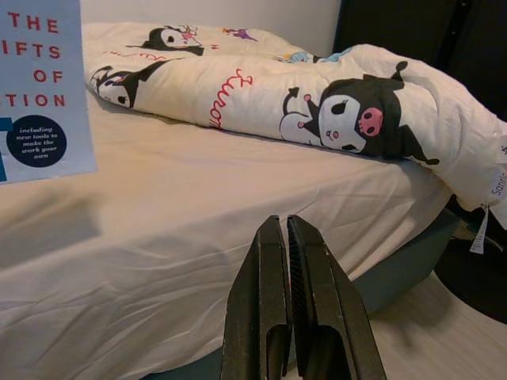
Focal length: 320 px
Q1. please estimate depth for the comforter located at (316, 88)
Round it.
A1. Looks like 51cm.

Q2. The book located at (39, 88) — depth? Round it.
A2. The camera is 21cm from the book located at (39, 88).

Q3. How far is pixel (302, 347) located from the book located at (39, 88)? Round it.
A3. Estimated: 23cm.

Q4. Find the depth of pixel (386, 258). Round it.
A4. Looks like 62cm.

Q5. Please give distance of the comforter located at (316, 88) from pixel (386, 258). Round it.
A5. The distance is about 35cm.

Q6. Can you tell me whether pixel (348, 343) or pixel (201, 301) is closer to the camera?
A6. It's pixel (348, 343).

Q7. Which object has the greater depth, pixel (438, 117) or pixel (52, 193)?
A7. Pixel (438, 117) is the more distant one.

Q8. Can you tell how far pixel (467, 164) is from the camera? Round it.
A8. Estimated at 47cm.

